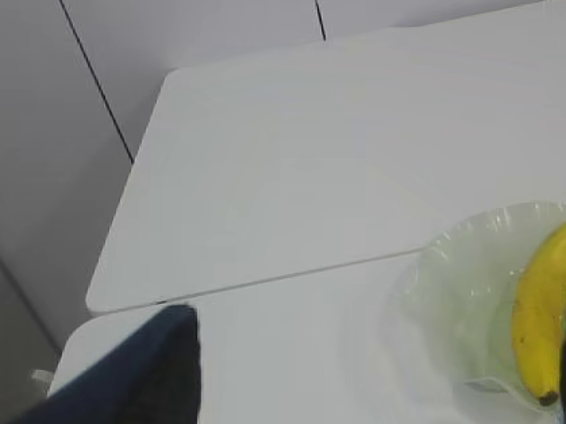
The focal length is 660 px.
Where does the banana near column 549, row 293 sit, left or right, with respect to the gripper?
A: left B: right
B

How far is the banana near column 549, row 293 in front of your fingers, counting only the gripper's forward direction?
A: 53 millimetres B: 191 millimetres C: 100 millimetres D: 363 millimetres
D

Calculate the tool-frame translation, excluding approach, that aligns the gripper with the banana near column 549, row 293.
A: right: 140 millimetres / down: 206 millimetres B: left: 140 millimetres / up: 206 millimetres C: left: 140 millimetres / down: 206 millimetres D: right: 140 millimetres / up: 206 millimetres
A

